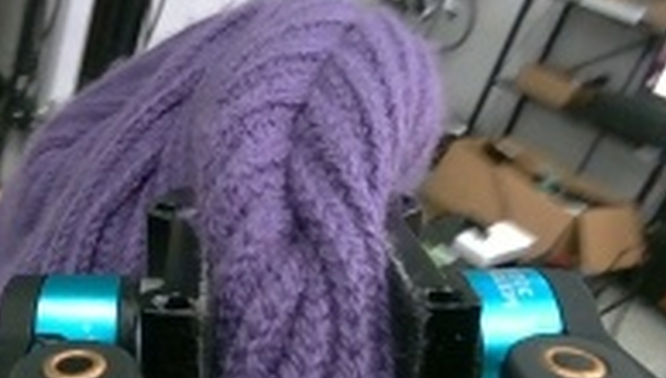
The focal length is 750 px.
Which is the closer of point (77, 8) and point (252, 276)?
point (252, 276)

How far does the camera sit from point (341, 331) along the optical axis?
0.086 metres

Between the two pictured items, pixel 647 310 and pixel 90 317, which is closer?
pixel 90 317

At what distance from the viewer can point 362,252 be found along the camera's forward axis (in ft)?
0.297

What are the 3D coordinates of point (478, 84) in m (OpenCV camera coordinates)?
(0.601, -0.444, 3.369)

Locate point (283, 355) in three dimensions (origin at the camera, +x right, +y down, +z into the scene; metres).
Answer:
(-0.006, 0.019, 0.084)

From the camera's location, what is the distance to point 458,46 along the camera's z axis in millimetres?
3412

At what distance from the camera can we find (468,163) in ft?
8.655

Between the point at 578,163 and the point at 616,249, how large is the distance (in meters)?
0.656

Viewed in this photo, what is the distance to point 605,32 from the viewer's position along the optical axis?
10.327ft

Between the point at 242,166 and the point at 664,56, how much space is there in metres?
1.583

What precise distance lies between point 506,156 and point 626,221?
1.468 feet

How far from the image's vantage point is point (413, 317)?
0.273 ft

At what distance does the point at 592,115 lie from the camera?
2.908 metres

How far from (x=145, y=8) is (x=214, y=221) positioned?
4.609 ft

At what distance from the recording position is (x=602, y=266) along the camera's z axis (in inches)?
98.22

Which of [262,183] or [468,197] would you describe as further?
[468,197]

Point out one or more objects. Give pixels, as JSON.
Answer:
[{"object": "crown", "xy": [279, 135]}]
